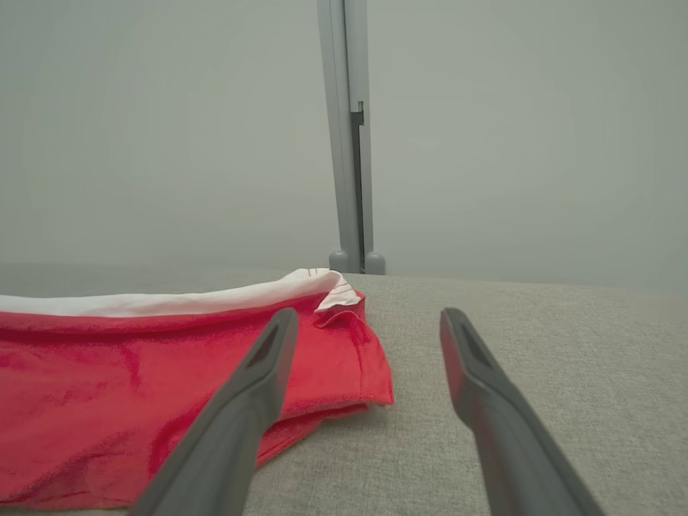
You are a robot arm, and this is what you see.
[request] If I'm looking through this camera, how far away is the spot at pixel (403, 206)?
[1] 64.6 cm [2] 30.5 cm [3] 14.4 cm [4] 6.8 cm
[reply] 1
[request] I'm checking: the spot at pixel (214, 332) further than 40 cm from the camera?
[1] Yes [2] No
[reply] 2
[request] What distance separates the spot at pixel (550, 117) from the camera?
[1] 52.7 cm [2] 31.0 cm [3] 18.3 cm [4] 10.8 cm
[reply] 1
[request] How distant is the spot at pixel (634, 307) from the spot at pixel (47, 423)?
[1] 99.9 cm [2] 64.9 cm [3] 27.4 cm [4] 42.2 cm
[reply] 4
